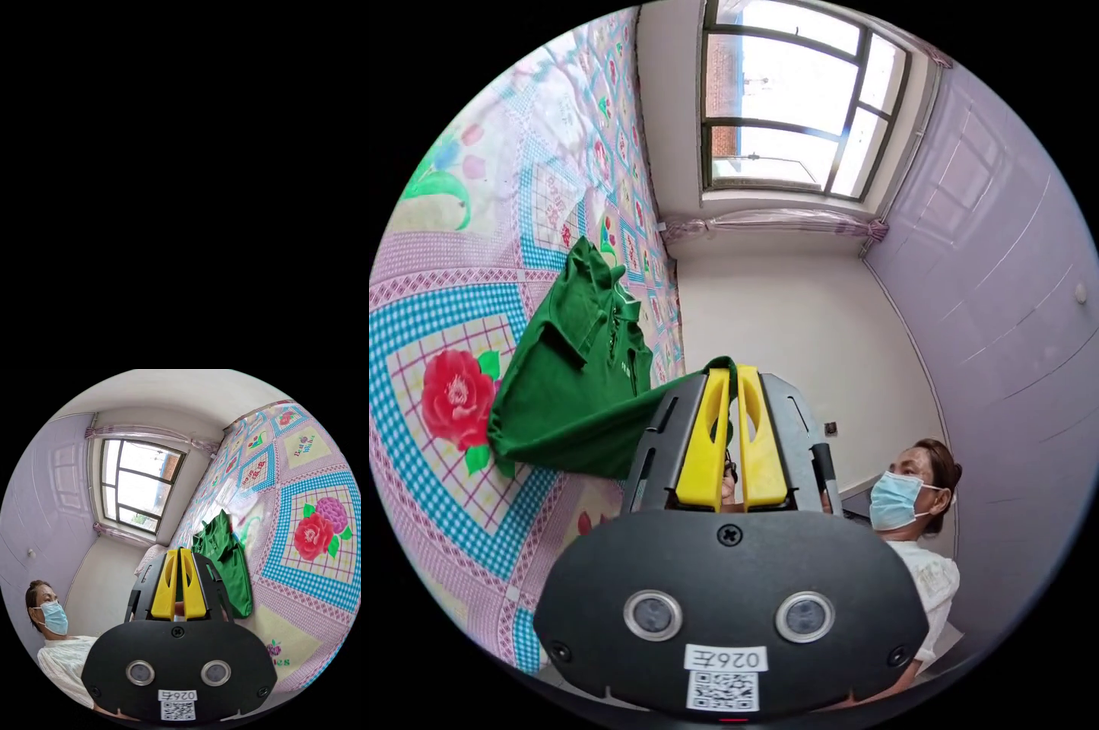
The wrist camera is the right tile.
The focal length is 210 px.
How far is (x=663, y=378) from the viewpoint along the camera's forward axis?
1117 millimetres

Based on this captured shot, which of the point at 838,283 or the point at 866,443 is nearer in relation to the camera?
the point at 866,443

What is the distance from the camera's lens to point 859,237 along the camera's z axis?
2037 millimetres

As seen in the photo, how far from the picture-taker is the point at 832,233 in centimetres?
193.7

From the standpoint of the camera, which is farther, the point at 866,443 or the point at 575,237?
the point at 866,443

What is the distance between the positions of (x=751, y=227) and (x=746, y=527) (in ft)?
7.362

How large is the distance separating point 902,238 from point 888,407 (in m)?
1.877

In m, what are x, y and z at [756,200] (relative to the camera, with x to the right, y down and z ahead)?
(0.160, -1.629, 1.668)

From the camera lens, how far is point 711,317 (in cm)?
184.0

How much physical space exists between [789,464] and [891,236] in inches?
118.08

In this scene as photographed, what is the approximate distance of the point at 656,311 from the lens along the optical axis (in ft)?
3.981

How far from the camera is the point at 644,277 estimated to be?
102.9 centimetres

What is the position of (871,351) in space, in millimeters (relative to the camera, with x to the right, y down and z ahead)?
(1295, -192, 1879)

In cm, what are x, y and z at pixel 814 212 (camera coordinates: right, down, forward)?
(77.6, -163.1, 177.6)

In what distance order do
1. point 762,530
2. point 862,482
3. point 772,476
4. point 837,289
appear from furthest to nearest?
1. point 837,289
2. point 862,482
3. point 772,476
4. point 762,530

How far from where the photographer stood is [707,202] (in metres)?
1.608

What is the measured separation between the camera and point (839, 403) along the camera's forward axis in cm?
166.2

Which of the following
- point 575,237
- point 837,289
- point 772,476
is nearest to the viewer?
point 772,476

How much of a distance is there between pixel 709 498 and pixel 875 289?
2.941m

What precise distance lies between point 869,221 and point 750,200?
4.916 feet

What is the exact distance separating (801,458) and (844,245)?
294.6cm

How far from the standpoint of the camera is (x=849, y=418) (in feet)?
5.337

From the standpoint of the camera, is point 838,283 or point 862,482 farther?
point 838,283
